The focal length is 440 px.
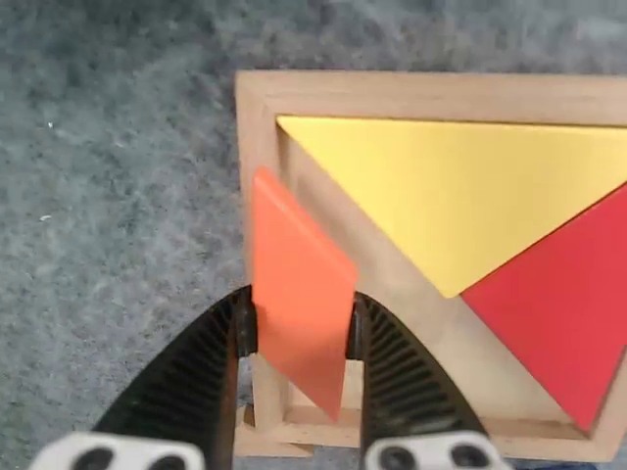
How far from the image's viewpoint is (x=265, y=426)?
164mm

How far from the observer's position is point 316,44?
114mm

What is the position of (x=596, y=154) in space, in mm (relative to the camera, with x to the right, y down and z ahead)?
(72, -19, 111)

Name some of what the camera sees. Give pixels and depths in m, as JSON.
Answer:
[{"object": "square wooden tray", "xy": [257, 117], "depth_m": 0.112}, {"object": "red triangle", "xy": [558, 305], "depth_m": 0.131}, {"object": "large yellow triangle", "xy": [451, 187], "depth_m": 0.117}, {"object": "orange parallelogram", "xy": [299, 284], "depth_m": 0.110}]

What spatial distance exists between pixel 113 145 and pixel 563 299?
0.450 feet

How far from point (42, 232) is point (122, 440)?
91 mm

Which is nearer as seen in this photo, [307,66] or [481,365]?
[307,66]

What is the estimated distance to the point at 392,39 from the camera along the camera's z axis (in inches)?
4.44

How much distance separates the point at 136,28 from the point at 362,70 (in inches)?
2.31

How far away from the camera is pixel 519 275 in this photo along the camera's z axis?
0.13 m

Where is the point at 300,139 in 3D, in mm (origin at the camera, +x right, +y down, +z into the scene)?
(-2, -23, 113)

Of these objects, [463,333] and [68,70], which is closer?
[68,70]

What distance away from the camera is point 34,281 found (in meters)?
0.15

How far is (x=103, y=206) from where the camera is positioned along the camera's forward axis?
5.35 inches

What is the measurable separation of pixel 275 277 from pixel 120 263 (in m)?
0.06

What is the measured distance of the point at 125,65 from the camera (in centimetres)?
11.8

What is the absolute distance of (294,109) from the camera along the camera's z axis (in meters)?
0.11

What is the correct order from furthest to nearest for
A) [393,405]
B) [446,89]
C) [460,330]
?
1. [460,330]
2. [446,89]
3. [393,405]
